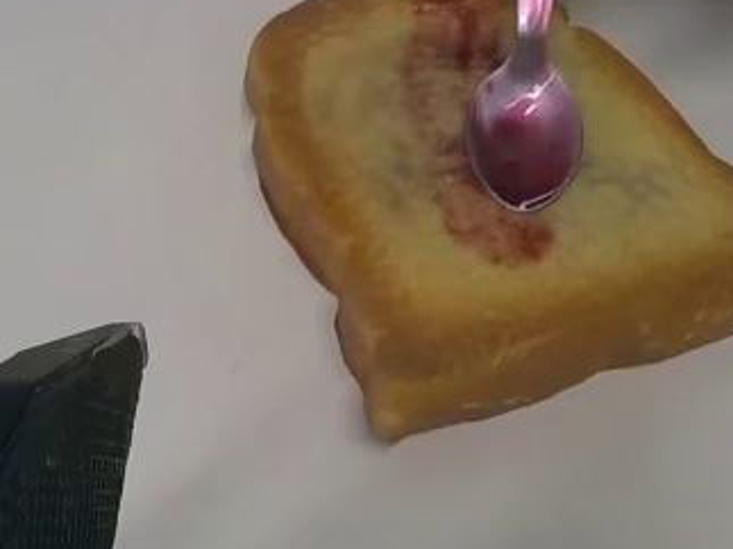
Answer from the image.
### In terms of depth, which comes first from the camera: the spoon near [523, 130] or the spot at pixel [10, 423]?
The spot at pixel [10, 423], it seems.

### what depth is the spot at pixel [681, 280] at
0.20 metres from the camera.

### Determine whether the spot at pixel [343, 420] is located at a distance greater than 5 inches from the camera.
yes

